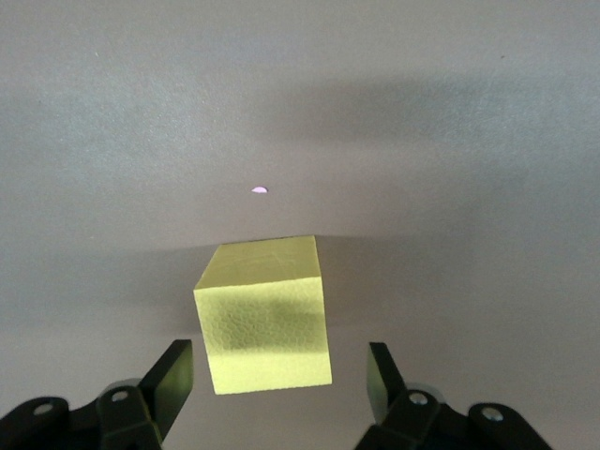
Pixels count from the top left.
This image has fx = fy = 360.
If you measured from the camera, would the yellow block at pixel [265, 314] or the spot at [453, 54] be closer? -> yellow block at pixel [265, 314]
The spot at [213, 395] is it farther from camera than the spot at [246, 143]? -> yes
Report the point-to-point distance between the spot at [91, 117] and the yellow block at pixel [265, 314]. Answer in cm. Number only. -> 15.0
